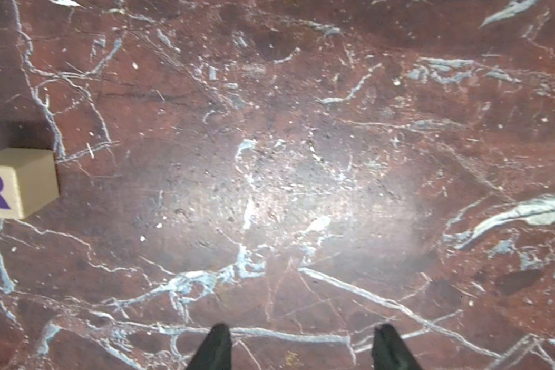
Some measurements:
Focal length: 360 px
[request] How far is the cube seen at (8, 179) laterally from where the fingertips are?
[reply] 15.9 cm to the left
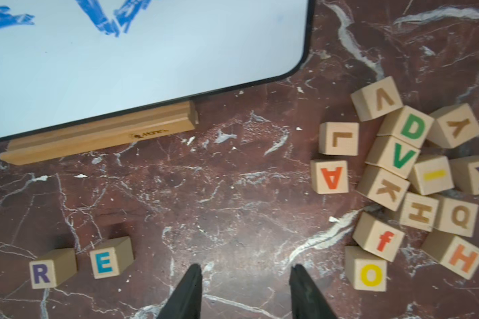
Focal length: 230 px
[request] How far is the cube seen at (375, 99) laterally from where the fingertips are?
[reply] 12.3 cm to the right
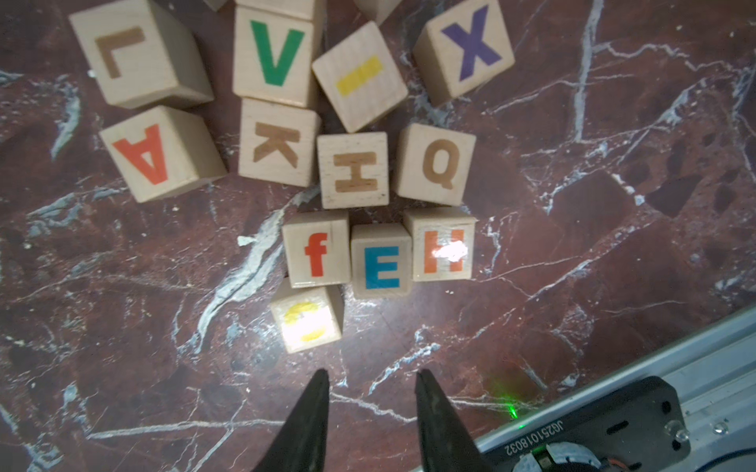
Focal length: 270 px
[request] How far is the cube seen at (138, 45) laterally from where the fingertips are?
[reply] 9.1 cm to the left
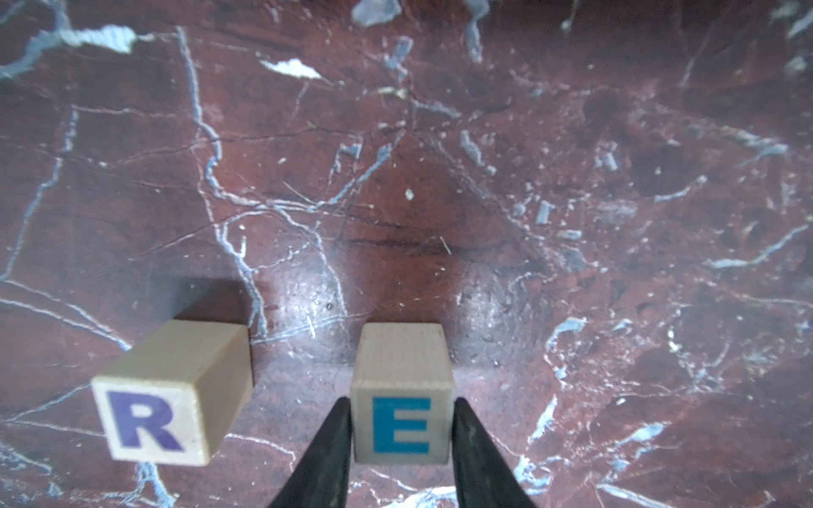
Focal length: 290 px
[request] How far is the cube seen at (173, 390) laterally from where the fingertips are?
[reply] 6.4 cm to the left
